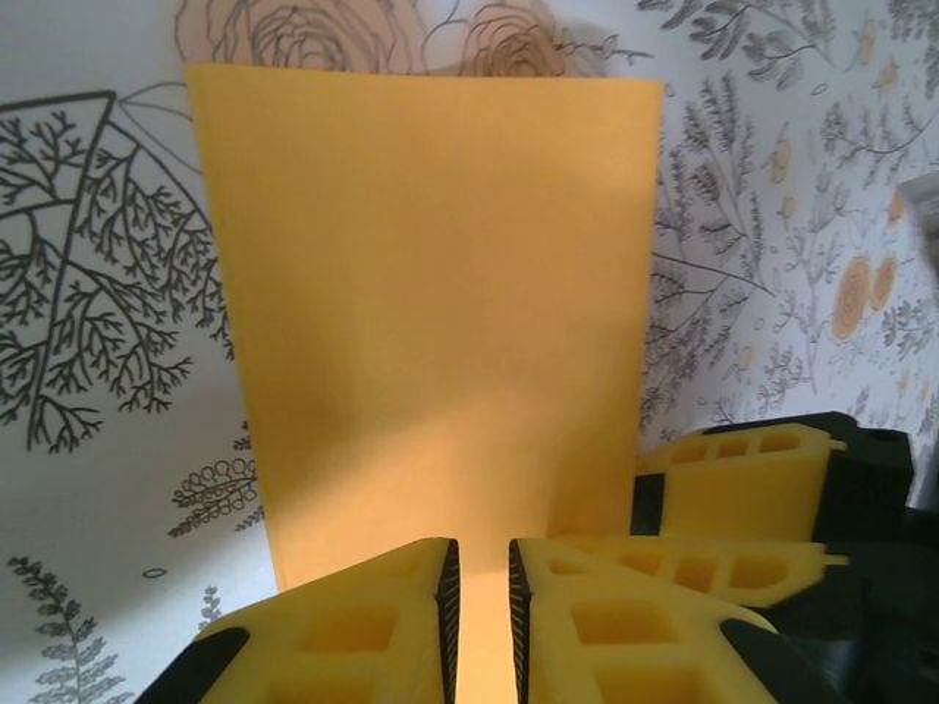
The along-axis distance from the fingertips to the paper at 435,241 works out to 3.6 cm.
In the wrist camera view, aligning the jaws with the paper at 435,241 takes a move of 0.9 cm left and 4.4 cm up.
